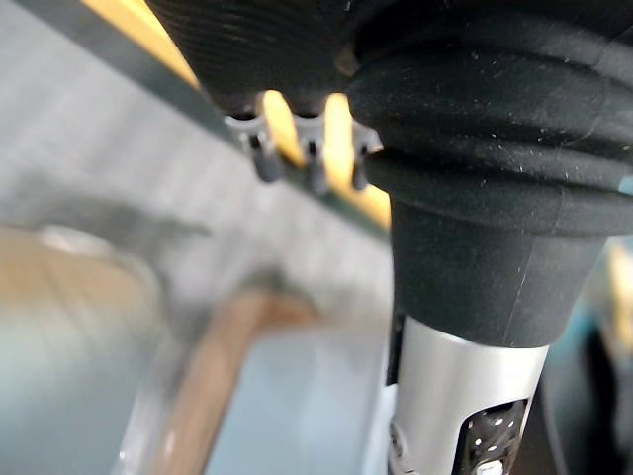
Say the depth of the spot at pixel column 43, row 90. Answer in centimeters. Say it as you would aloud.

Forty-six centimetres.

What's the distance from my viewpoint to the spot at pixel column 171, row 357, in centimeters? Say it as you would aloud.

Fifty-one centimetres.

Can you tell how far the spot at pixel column 245, row 320 is from the camera, in centimeters? Say it as you would aloud.

Forty-six centimetres.

Depth of the spot at pixel column 155, row 449 from the viewer, in centimeters? Say it as you would aloud.

Forty-eight centimetres.

